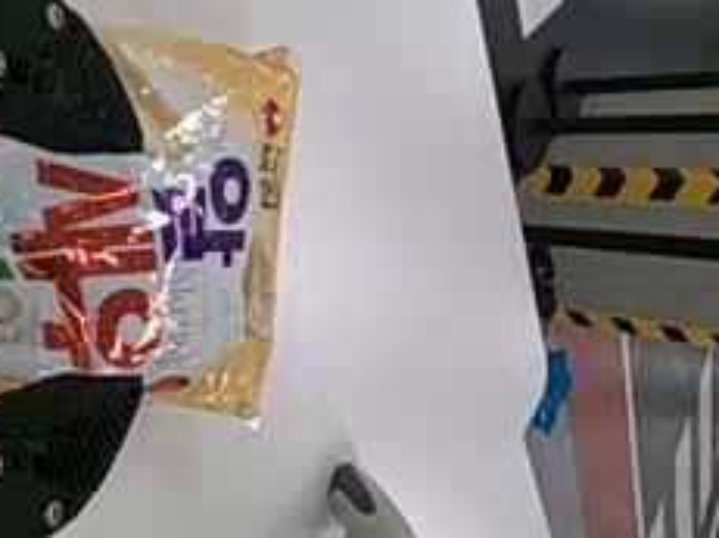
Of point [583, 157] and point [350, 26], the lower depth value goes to point [350, 26].
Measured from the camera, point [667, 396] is 5.13 meters away.
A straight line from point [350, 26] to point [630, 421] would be 4.36 meters long.
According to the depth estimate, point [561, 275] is 2.72 meters from the camera.
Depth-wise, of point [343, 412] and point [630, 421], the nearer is point [343, 412].
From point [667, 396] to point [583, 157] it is 3.29 meters.
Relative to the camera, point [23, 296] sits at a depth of 0.22 meters.
